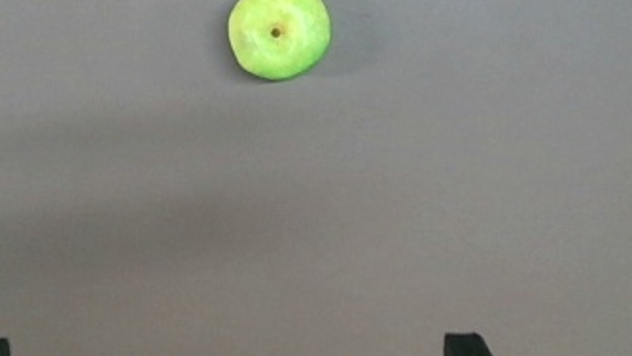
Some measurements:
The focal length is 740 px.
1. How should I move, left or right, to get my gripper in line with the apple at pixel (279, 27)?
right
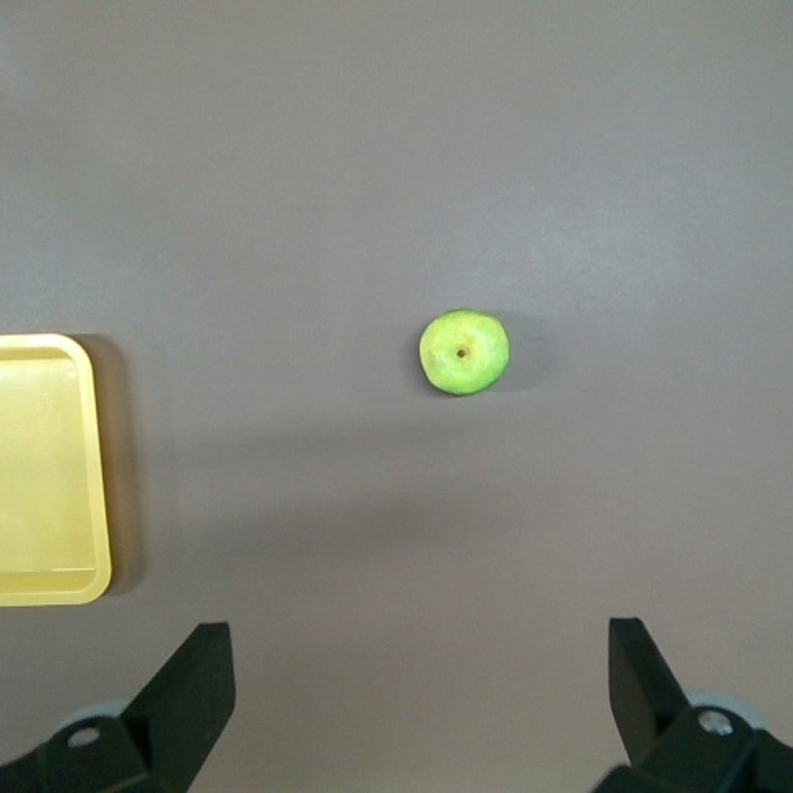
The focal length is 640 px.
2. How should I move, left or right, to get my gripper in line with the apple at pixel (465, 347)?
right
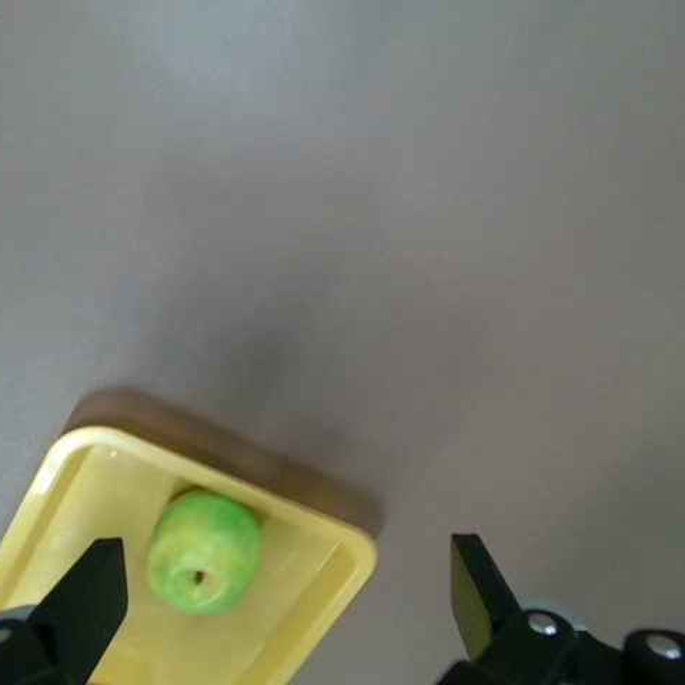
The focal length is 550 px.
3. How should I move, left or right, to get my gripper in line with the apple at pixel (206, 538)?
left
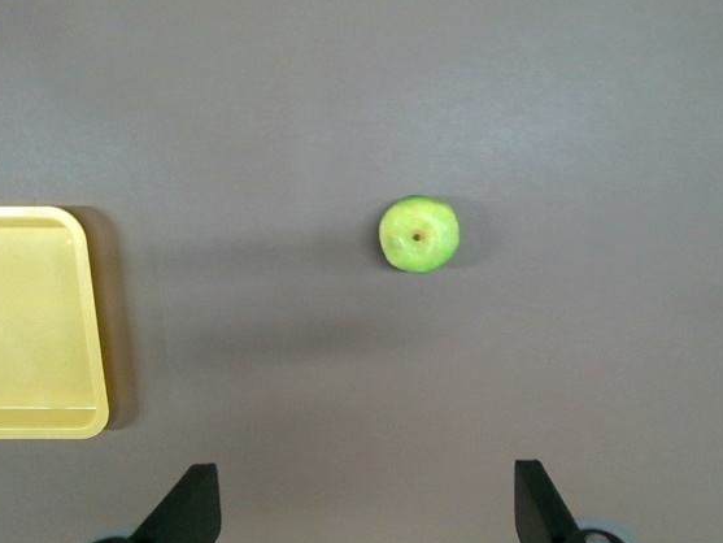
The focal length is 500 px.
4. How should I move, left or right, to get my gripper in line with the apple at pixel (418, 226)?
right
